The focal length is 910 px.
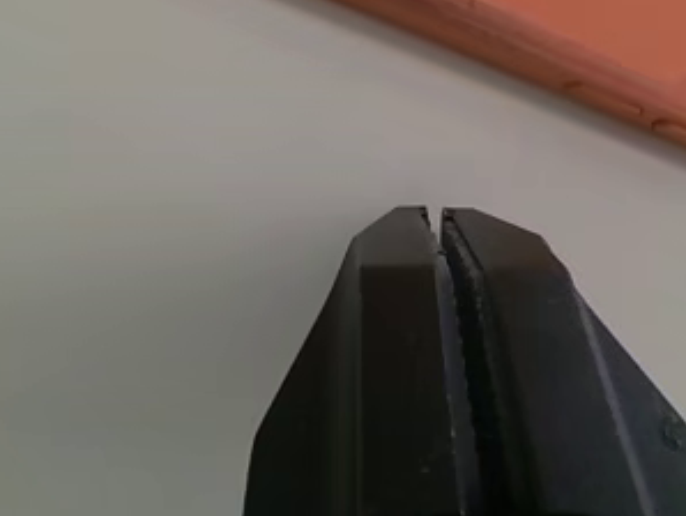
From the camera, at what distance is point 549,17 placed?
0.11 m

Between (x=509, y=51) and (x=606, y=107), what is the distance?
1.7 centimetres

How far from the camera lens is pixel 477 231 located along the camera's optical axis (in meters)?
0.09

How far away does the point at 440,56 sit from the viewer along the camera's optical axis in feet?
0.37

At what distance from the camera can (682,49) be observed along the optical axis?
0.12m

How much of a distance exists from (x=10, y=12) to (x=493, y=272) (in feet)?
0.19

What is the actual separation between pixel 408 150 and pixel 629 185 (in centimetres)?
3.4

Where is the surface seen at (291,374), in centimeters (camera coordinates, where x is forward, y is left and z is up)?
(7.3, 0.4, -0.9)

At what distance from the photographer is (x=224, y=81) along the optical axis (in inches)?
3.97

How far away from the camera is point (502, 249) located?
81 mm

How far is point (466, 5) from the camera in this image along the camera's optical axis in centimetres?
10.8

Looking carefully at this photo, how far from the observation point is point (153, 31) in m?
0.10

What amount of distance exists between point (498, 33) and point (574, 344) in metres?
0.06

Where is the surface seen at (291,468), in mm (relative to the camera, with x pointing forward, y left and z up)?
(64, 4, -14)

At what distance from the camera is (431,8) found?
0.351 ft

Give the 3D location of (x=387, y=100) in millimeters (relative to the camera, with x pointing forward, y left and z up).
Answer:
(109, -5, 19)
